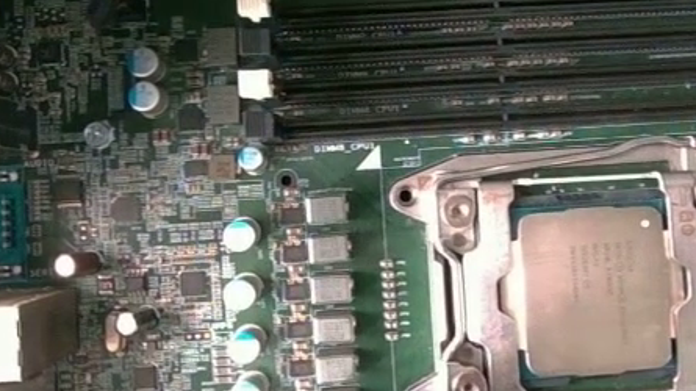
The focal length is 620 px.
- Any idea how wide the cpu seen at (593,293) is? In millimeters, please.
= 43
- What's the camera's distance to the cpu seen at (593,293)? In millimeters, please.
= 161
